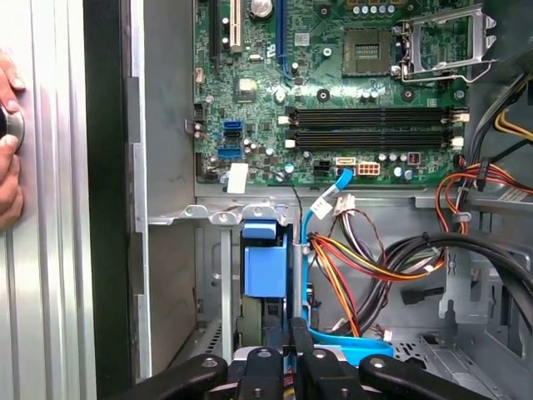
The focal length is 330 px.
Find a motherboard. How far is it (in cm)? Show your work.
Position in the image: (306, 95)
Endpoints: (195, 93), (466, 93)
Size in the image = 466 − 195 = 271 px
True size ≈ 24.3 cm
Depth = focal length × true size ÷ size in the image = 330 × 24.3 ÷ 271 = 29.6 cm
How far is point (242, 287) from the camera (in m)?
0.17
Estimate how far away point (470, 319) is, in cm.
25.7
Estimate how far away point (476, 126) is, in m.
0.29
